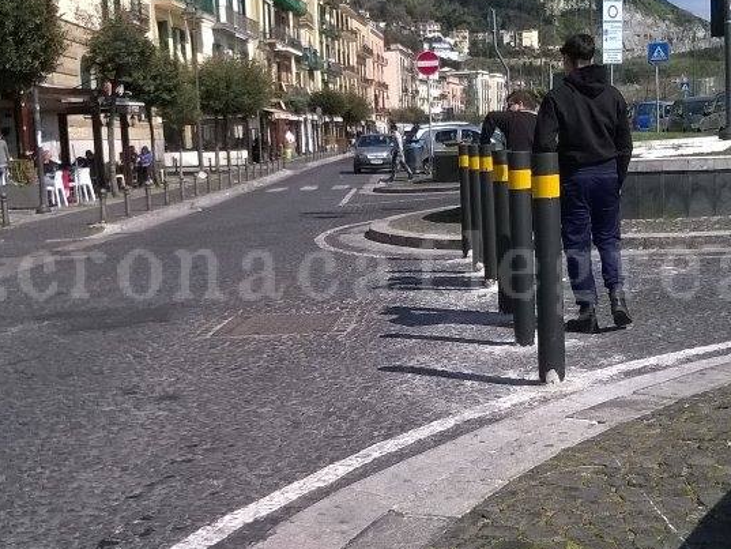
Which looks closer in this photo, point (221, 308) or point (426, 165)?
point (221, 308)

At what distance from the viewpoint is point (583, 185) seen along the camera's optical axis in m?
7.46

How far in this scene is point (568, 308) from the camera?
8.79 meters

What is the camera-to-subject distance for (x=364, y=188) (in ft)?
102

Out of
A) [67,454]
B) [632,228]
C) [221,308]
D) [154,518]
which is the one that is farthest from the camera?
[632,228]

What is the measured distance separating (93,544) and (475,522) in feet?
4.55

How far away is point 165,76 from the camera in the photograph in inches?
1323

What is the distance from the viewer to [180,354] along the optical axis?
7795 mm

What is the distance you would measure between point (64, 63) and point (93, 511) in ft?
110

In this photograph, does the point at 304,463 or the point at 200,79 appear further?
the point at 200,79

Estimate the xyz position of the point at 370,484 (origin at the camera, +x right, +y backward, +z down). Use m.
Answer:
(0.02, -4.59, 0.85)

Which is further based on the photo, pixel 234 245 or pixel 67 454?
pixel 234 245

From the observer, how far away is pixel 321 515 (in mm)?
4234

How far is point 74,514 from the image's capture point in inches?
174

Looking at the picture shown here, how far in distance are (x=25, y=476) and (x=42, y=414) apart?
47.6 inches

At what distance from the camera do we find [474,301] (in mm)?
9120

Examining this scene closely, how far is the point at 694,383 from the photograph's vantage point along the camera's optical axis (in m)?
5.95

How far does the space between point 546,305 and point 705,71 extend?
79381 mm

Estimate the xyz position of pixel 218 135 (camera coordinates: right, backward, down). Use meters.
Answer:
(-7.75, -59.50, -7.31)

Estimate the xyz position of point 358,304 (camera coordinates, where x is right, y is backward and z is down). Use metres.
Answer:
(-0.06, -9.57, 0.25)

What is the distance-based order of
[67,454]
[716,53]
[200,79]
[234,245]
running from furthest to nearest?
[716,53] > [200,79] > [234,245] > [67,454]

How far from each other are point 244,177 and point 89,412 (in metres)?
33.9

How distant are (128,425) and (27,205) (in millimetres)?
22713
